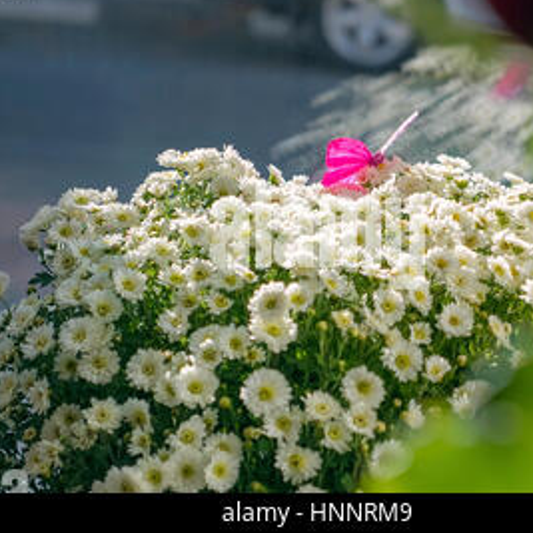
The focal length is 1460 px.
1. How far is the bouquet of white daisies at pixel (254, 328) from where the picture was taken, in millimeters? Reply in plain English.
In this image, the depth of the bouquet of white daisies at pixel (254, 328) is roughly 747 mm.
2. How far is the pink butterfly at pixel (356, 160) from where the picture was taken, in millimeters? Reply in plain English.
In this image, the depth of the pink butterfly at pixel (356, 160) is roughly 935 mm.
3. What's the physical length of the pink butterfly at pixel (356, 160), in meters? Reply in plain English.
The true length of the pink butterfly at pixel (356, 160), not its pixel size, is 0.075 m.
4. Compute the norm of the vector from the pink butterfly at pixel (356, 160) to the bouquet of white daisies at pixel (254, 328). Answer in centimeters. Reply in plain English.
The direct distance between the pink butterfly at pixel (356, 160) and the bouquet of white daisies at pixel (254, 328) works out to 22.0 cm.
